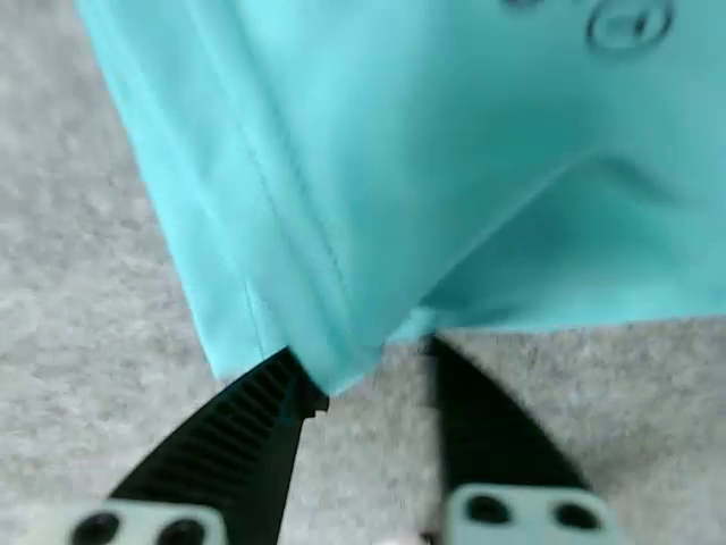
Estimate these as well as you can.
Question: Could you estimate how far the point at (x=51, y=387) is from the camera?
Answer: 14.2 cm

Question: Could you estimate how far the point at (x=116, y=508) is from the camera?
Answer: 7.5 cm

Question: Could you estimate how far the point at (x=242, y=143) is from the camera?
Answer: 10.5 cm

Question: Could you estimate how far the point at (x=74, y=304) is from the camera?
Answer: 12.8 cm

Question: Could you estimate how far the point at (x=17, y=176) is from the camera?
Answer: 10.7 cm

